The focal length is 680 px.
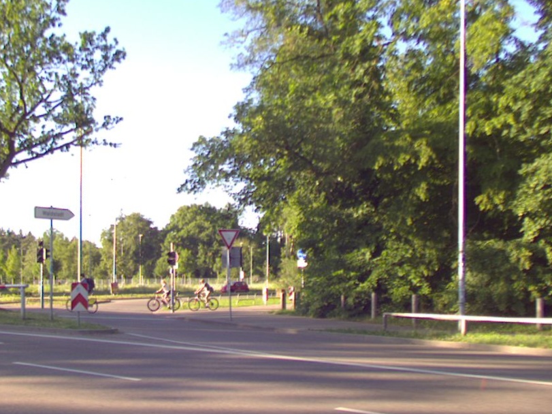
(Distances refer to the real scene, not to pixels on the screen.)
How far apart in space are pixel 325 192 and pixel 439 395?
1732 cm

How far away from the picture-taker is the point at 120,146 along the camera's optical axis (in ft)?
103

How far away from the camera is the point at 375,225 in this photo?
83.6ft

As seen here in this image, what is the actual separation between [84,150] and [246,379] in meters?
24.5

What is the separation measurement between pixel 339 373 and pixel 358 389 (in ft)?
4.71

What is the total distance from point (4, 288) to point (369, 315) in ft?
41.8

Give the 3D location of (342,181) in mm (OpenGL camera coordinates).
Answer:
(2412, 912, -27202)

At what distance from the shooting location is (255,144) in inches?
907

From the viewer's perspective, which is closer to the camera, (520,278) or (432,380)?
(432,380)

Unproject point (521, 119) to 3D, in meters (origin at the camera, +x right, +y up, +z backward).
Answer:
(6.52, 2.26, -20.38)

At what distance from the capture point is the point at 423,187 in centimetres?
2248

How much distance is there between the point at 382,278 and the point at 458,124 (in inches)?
215

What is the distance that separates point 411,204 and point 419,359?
10845mm

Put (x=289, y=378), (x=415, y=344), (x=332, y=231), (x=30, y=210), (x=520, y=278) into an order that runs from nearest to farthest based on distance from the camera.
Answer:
(x=289, y=378)
(x=415, y=344)
(x=30, y=210)
(x=520, y=278)
(x=332, y=231)

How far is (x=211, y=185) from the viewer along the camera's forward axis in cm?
2769

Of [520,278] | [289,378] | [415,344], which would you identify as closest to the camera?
[289,378]

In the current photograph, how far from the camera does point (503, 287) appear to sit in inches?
834

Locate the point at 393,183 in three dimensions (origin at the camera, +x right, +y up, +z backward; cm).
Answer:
(407, 78, -2556)

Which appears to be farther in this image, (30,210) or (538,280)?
(538,280)

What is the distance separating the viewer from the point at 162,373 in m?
9.94

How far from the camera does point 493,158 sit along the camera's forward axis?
76.2 feet

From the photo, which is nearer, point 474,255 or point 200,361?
point 200,361

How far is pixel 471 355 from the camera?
46.5 feet
